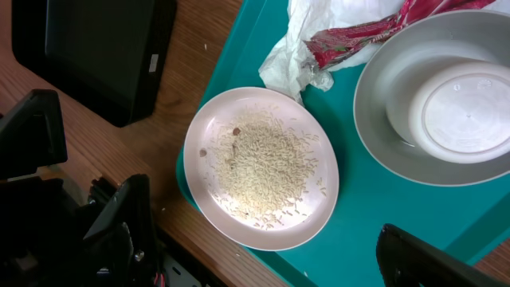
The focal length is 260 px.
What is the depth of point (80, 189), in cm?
47.4
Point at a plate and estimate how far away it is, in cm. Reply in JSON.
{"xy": [241, 100], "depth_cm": 28.7}
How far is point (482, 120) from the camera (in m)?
0.14
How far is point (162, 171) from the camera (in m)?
0.38
